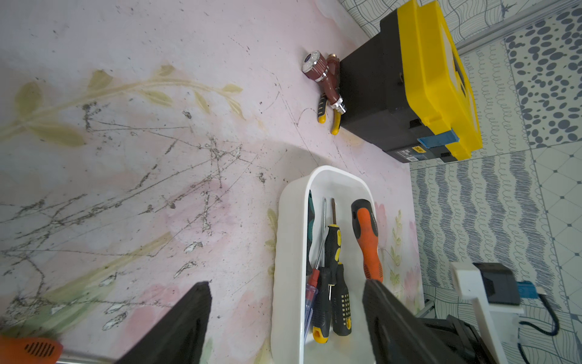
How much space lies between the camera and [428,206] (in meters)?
0.688

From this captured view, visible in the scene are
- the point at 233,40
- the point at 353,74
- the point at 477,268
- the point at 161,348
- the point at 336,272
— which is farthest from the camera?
the point at 353,74

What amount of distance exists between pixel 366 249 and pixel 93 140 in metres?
0.305

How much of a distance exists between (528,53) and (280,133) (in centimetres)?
76.2

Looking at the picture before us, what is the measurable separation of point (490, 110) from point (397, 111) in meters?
0.519

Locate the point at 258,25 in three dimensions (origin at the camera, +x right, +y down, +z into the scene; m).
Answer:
(-0.044, -0.214, 0.308)

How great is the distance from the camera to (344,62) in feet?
1.409

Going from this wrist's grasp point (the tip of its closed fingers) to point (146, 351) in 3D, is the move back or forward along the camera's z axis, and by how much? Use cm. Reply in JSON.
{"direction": "back", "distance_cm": 3.5}

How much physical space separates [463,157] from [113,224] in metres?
0.675

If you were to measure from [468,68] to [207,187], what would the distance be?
2.850ft

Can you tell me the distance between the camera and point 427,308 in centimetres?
60.1

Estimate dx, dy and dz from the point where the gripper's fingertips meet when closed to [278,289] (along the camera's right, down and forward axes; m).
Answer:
(-0.010, 0.074, 0.147)

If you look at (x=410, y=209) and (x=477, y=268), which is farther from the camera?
(x=410, y=209)

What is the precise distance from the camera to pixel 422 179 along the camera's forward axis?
2.339 ft

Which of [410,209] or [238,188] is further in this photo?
[410,209]

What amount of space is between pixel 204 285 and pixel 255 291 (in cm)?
17.5

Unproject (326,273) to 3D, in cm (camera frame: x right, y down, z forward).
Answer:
(5.7, 13.1, 29.8)

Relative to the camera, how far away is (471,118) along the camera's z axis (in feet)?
1.371

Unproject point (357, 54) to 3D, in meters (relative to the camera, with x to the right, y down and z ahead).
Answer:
(0.139, -0.227, 0.403)

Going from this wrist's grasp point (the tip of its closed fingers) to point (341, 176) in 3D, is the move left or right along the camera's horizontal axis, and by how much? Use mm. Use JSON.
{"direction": "right", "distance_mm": 79}

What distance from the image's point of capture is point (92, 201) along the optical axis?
6.40 inches

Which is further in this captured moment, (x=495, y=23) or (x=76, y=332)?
(x=495, y=23)

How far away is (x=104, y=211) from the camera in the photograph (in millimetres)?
166

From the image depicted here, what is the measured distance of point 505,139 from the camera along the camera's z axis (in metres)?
0.568

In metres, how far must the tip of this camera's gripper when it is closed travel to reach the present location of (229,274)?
0.155

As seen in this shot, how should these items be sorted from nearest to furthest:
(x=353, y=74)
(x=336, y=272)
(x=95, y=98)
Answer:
1. (x=95, y=98)
2. (x=336, y=272)
3. (x=353, y=74)

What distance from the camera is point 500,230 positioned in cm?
55.2
